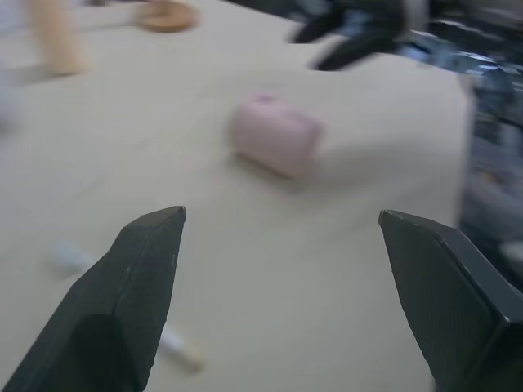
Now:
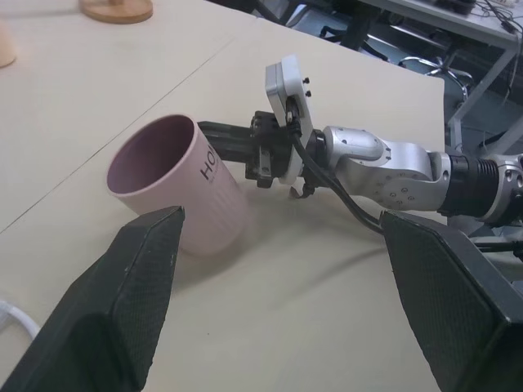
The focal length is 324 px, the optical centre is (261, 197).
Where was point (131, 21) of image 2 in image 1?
[176, 30]
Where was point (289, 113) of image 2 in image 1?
moved
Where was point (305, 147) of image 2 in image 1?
moved
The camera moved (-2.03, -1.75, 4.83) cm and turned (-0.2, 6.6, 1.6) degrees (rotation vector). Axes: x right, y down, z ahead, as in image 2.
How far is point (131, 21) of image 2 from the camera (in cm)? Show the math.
Same point in image 1: (176, 30)
Lens distortion: small
With the camera's turn undone = (176, 30) rotated by (0.2, -6.6, -1.6) degrees = (130, 25)
Disparity in y = 25 - 21 = 4 px, too small to triangulate
Estimated depth ≈ 58.7 cm
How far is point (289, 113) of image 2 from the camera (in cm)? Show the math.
Same point in image 1: it moved, so can't triangulate
Estimated depth ≈ 24.9 cm
